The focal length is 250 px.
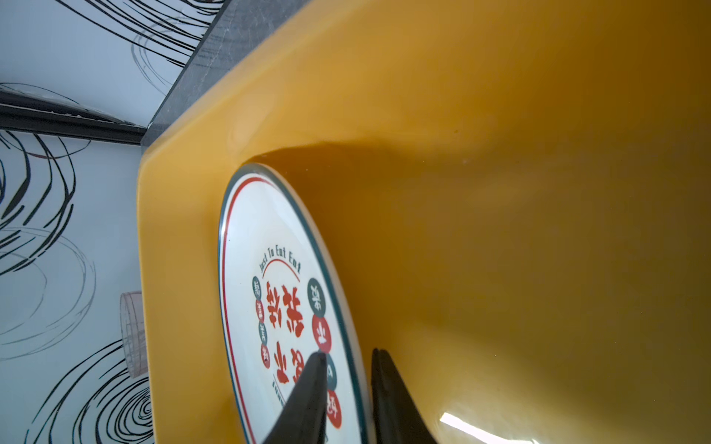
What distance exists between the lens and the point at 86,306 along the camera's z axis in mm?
480

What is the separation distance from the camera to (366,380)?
7.6 cm

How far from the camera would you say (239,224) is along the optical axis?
6.81 inches

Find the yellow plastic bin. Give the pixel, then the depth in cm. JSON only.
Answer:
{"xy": [500, 192], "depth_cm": 8.8}

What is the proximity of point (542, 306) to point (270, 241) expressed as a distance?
13.6 centimetres

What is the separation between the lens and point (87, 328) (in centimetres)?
47.9

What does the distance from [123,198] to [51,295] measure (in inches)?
7.84

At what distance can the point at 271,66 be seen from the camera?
64 millimetres

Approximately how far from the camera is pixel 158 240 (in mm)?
196

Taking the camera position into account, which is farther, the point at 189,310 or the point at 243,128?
the point at 189,310

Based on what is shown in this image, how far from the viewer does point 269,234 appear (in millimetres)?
155

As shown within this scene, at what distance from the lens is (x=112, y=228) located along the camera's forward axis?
515 mm

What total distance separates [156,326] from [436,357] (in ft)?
0.69

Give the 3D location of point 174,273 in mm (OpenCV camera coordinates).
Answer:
(-142, 40, 205)

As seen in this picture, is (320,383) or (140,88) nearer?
(320,383)

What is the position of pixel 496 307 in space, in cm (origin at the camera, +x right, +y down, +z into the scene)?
(5.5, 3.0, 9.2)

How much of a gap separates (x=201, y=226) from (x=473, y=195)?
209mm

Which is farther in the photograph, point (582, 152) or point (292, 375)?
point (292, 375)
